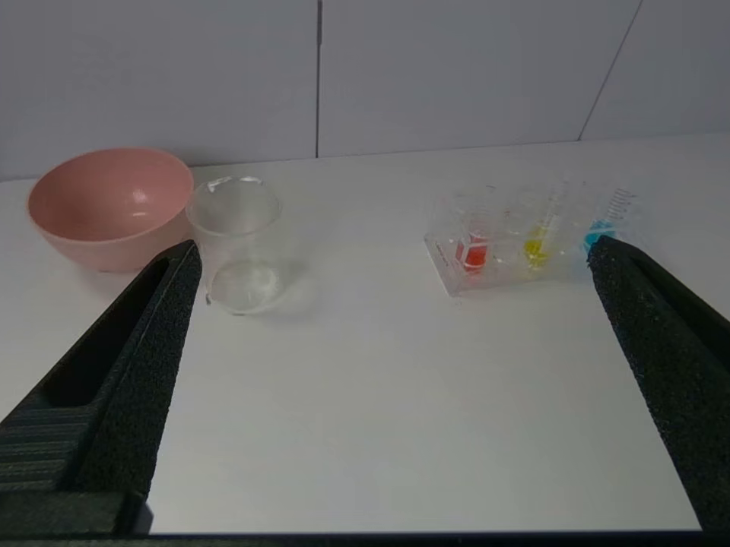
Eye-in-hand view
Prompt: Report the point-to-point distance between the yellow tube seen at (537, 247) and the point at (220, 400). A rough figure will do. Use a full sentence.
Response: The estimated distance from the point at (220, 400) to the yellow tube seen at (537, 247) is 359 mm.

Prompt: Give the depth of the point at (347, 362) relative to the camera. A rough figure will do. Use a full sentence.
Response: The point at (347, 362) has a depth from the camera of 431 mm.

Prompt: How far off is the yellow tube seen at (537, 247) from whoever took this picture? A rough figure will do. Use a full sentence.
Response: Seen from the camera, the yellow tube seen at (537, 247) lies at a depth of 535 mm.

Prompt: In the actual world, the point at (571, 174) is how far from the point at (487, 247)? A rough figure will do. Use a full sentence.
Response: The direct distance between the point at (571, 174) and the point at (487, 247) works out to 228 mm.

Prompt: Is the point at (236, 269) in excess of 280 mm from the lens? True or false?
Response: True

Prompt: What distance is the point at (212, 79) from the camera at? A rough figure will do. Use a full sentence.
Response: The point at (212, 79) lies at roughly 533 mm from the camera.

